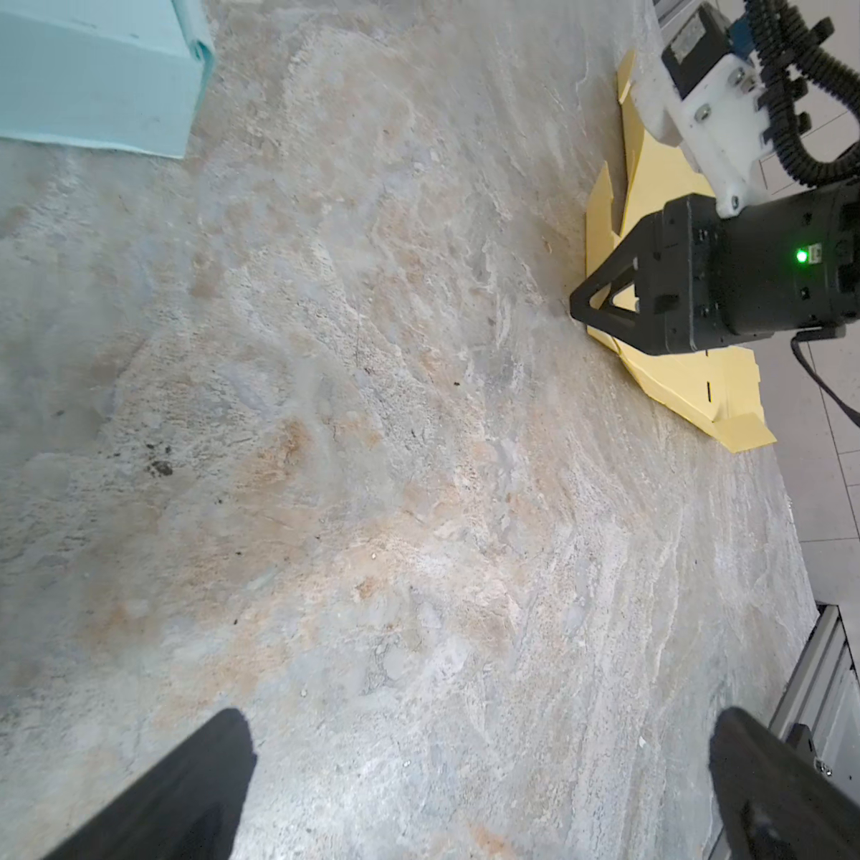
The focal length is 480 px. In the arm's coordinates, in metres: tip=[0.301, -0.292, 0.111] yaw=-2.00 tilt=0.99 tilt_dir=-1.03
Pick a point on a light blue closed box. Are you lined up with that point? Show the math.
Light blue closed box: at (3, 66)
Going straight down, the gripper lands at: (279, 683)
Error right in the picture ≈ -0.102 m
Error up in the picture ≈ 0.155 m
Picture right, in the arm's axes = (cos(yaw), sin(yaw)) = (cos(-2.00), sin(-2.00)) = (-0.416, -0.909)
Picture up, in the arm's axes = (-sin(yaw), cos(yaw)) = (0.909, -0.416)
Move = error right × picture right + error up × picture up = -0.102 × (-0.416, -0.909) + 0.155 × (0.909, -0.416) = (0.183, 0.028) m
New position = tip + move = (0.301, -0.292) + (0.183, 0.028) = (0.484, -0.264) m
Length of the move = √(0.183² + 0.028²) = 0.185 m
Lined up (within 0.02 m)? 0.185 ≥ 0.02, so no
